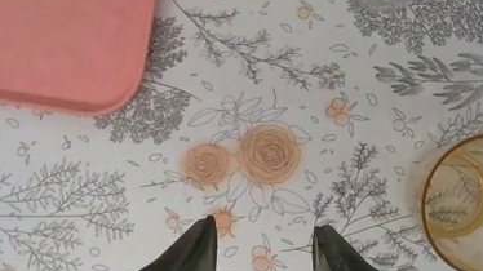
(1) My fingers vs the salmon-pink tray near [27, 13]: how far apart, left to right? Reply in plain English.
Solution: Relative to the jaws, the side-to-side position of the salmon-pink tray near [27, 13] is 156 millimetres left.
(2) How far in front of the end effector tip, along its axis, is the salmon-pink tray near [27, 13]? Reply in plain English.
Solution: The gripper's remaining advance to be level with the salmon-pink tray near [27, 13] is 205 millimetres.
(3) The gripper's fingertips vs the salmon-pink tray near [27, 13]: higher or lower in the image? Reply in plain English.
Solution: The gripper's fingertips are lower in the image.
